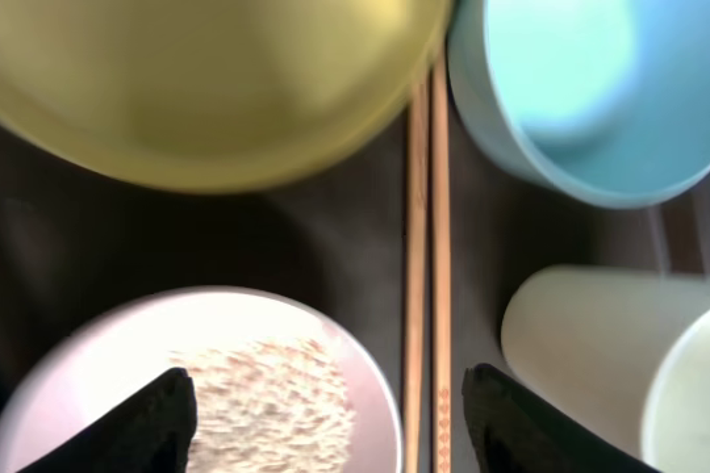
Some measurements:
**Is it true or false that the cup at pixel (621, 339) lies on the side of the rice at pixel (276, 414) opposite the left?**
true

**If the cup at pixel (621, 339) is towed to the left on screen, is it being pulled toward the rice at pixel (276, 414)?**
yes

